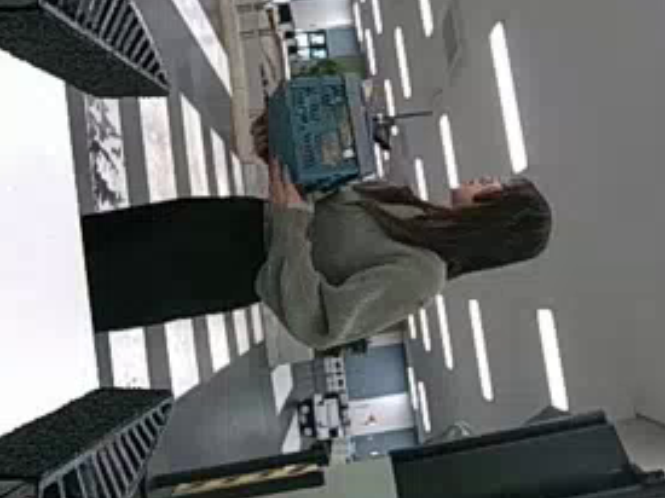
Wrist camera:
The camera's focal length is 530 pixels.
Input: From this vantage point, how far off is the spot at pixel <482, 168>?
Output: 5.496m
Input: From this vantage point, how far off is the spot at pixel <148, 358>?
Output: 2.887m
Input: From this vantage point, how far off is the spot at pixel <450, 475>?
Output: 1.597m
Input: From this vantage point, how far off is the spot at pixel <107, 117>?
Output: 2.786m
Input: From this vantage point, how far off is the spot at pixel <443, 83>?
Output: 6.577m
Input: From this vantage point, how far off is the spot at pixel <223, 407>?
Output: 4.232m
